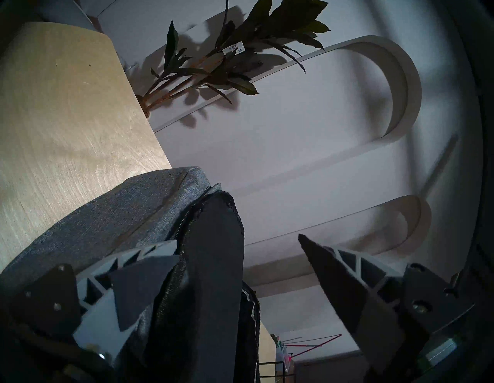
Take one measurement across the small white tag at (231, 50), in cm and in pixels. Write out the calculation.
True span ≈ 12.7 cm
Edges: (223, 54), (243, 45)
Apparent span = √((243 − 223)² + (54 − 45)²) = 22 px
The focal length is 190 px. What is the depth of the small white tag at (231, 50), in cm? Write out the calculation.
Depth = focal length × true span ÷ apparent span = 190 × 12.7 ÷ 22 = 109.7 cm
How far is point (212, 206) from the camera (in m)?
0.202
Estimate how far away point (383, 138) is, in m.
1.402
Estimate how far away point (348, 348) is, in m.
2.879
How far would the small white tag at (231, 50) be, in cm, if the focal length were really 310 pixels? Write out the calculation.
Depth = focal length × true span ÷ apparent span = 310 × 12.7 ÷ 22 = 179.0 cm
